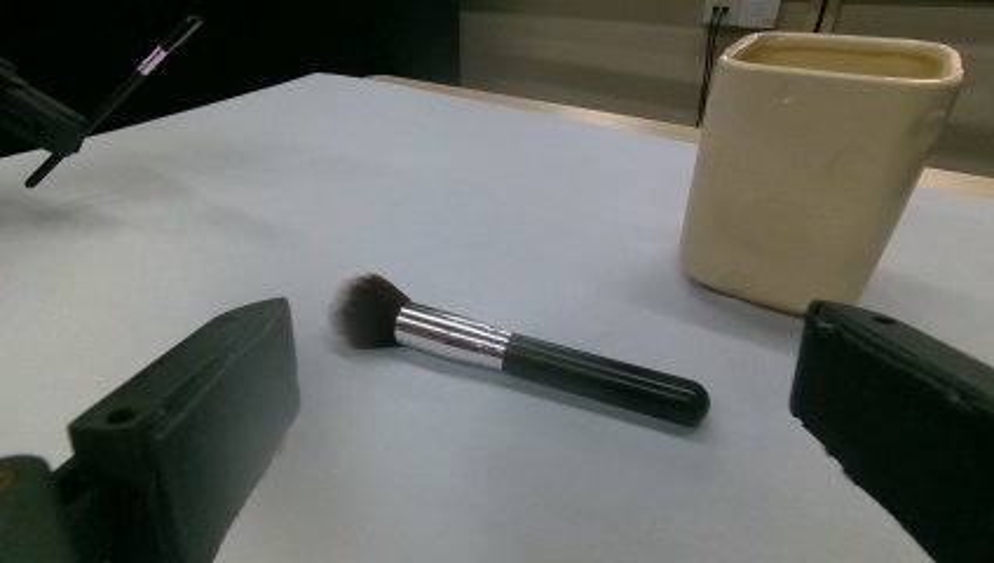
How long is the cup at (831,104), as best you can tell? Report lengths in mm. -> I'd guess 130 mm.
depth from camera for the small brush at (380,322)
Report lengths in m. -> Close to 0.221 m.
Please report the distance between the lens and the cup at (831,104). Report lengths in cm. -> It's 18.5 cm away.
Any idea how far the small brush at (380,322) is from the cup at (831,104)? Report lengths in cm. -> About 19.5 cm.
